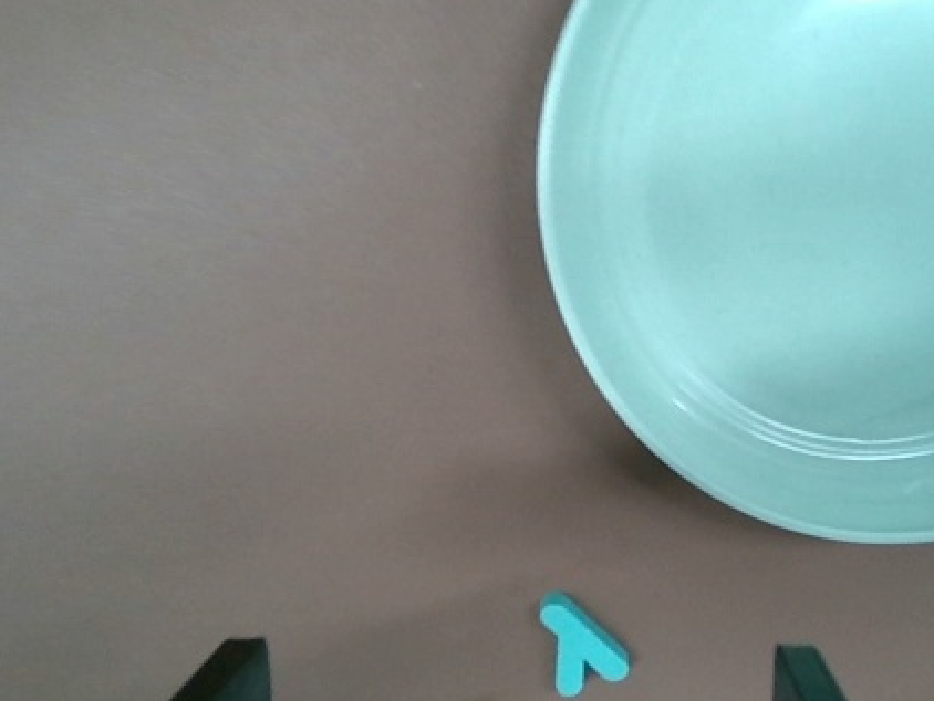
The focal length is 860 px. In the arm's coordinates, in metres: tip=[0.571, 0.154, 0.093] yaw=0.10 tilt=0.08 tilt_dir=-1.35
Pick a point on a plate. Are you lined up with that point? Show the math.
Plate: at (917, 116)
Spot straight below the gripper: (543, 486)
Offset right in the picture ≈ 0.104 m
Offset up in the picture ≈ 0.107 m
Picture right, in the arm's axes = (cos(yaw), sin(yaw)) = (cos(0.10), sin(0.10)) = (0.995, 0.100)
Picture up, in the arm's axes = (-sin(yaw), cos(yaw)) = (-0.100, 0.995)
Move = offset right × picture right + offset up × picture up = 0.104 × (0.995, 0.100) + 0.107 × (-0.100, 0.995) = (0.093, 0.117) m
New position = tip + move = (0.571, 0.154) + (0.093, 0.117) = (0.664, 0.271) m
Length of the move = √(0.093² + 0.117²) = 0.149 m
Lined up (within 0.02 m)? 0.149 ≥ 0.02, so no
